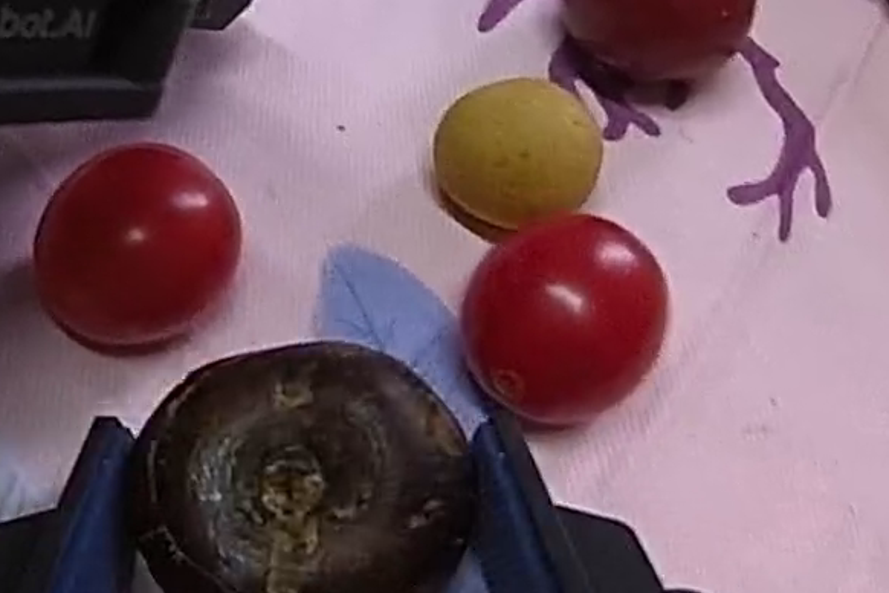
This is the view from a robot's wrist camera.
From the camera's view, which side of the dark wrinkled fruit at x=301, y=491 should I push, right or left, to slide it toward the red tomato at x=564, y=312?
left

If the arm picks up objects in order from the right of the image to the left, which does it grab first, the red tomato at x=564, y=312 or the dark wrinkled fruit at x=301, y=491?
the red tomato

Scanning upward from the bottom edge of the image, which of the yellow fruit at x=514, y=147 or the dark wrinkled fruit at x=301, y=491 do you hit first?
the dark wrinkled fruit

